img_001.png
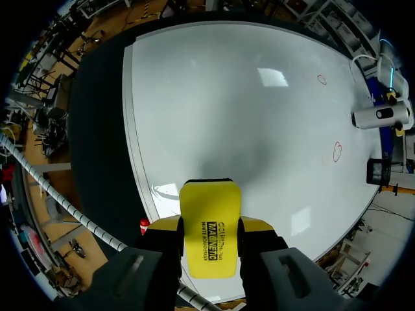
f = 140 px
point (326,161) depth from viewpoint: 187 mm.
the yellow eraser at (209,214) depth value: 93 mm.
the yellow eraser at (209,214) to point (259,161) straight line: 112 mm.
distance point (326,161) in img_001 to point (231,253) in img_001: 233 mm.
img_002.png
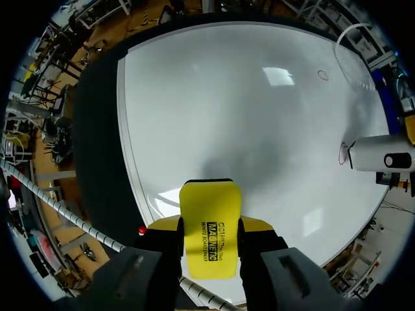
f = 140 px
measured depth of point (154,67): 170 mm.
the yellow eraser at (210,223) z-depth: 91 mm.
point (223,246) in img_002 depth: 89 mm.
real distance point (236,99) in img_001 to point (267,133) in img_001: 64 mm.
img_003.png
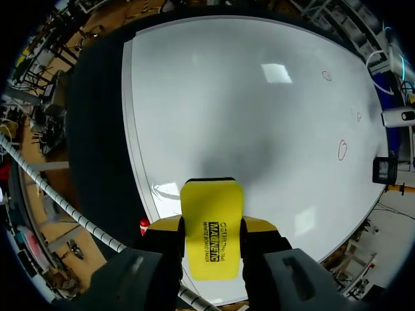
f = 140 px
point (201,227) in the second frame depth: 91 mm.
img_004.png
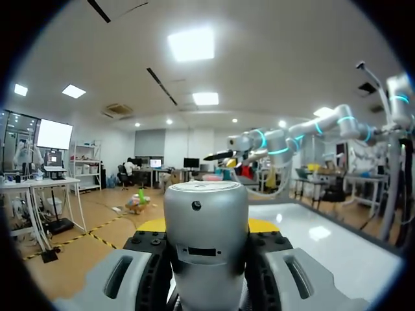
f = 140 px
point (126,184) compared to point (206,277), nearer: Point (206,277).
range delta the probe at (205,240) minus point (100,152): -3673 mm.
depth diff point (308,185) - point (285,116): -543 mm.
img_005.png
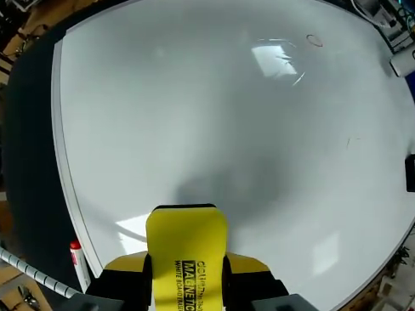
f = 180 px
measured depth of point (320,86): 188 mm.
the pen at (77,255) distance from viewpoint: 136 mm.
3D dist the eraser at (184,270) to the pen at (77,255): 151 mm.
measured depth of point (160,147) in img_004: 5049 mm.
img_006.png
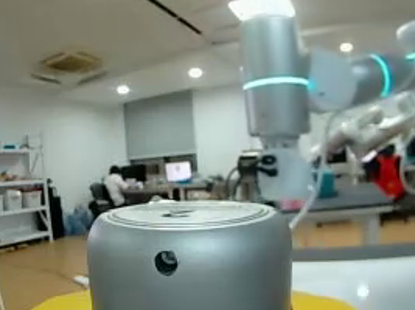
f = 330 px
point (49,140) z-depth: 5040 mm.
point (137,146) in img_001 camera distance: 163 mm.
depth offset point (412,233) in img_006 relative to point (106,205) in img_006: -1986 mm.
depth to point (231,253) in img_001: 91 mm.
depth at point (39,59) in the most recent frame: 3832 mm.
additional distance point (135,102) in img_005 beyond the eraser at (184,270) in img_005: 85 mm.
